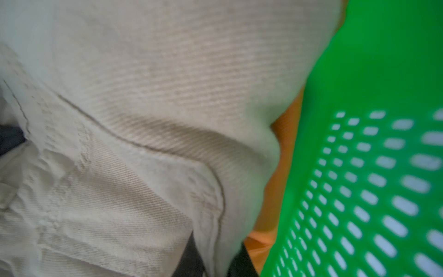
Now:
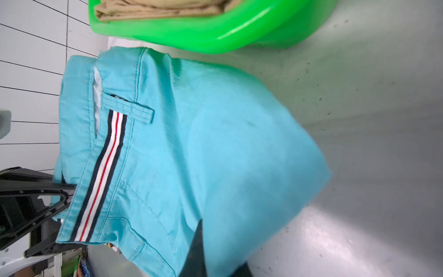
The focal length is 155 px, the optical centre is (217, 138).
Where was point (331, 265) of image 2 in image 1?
out of view
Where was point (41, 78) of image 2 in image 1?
out of view
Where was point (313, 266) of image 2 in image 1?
out of view
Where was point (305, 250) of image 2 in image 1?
out of view
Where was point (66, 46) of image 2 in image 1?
out of view
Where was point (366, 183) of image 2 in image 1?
out of view
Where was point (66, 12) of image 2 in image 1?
out of view
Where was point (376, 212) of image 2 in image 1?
out of view
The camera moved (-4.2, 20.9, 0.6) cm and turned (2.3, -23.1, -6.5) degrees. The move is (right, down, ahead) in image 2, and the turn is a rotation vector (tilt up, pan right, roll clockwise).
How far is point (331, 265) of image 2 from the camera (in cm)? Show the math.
Match in image 1: out of view, so can't triangulate
Depth ≈ 12.3 cm
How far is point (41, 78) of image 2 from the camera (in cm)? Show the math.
Match in image 1: out of view, so can't triangulate
Depth ≈ 45.9 cm
